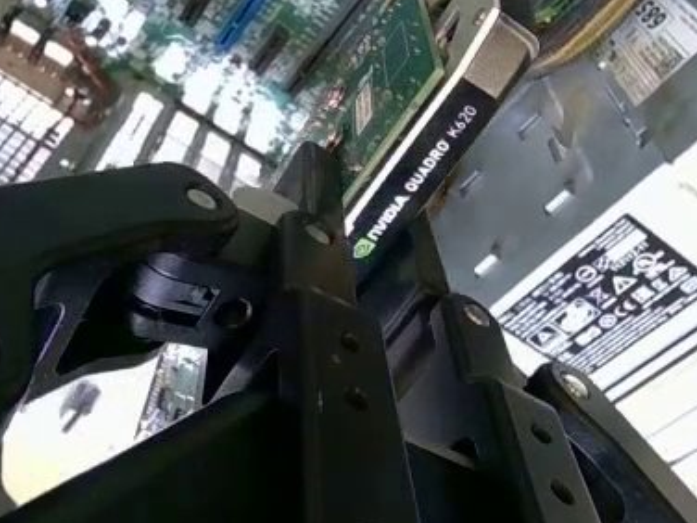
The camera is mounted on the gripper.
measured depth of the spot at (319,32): 0.358 m.
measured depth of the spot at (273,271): 0.106 m.
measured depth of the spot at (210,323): 0.110 m.
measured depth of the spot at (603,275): 0.266 m.
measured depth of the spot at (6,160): 0.300 m.
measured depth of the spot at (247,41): 0.362 m.
